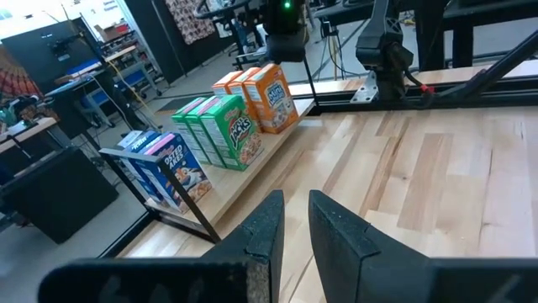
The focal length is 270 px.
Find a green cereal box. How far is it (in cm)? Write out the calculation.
Pixel: (229, 123)
Endpoints: (214, 95), (249, 163)
Size in pixels = sqrt((249 - 214)^2 + (163 - 95)^2) = 76 px
Actual size: about 14.3 cm
Depth = focal length * actual size / size in pixels = 270 * 14.3 / 76 = 50.8 cm
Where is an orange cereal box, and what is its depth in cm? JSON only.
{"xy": [219, 87], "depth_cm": 59.2}
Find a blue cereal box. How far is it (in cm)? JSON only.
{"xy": [171, 148], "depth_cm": 43.5}
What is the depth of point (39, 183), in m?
2.051
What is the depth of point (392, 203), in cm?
39.1
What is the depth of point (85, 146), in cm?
334.1
